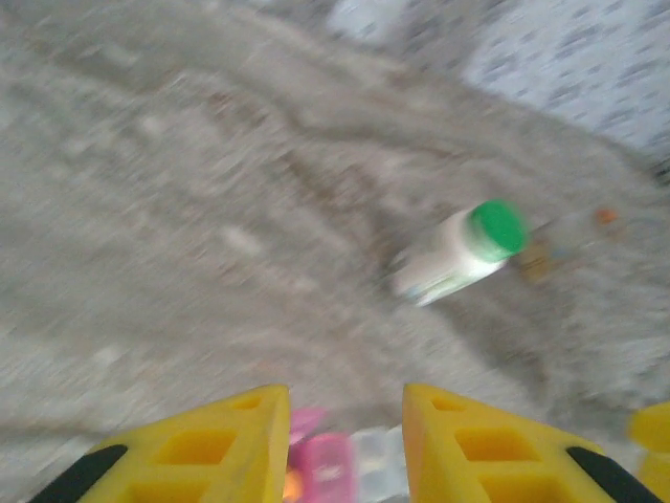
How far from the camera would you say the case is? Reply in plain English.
Approximately 24.6 centimetres.
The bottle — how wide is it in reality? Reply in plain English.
Something like 4.9 centimetres.
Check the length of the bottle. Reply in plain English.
Estimated 11.1 centimetres.
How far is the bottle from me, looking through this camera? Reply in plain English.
Maybe 27.6 centimetres.
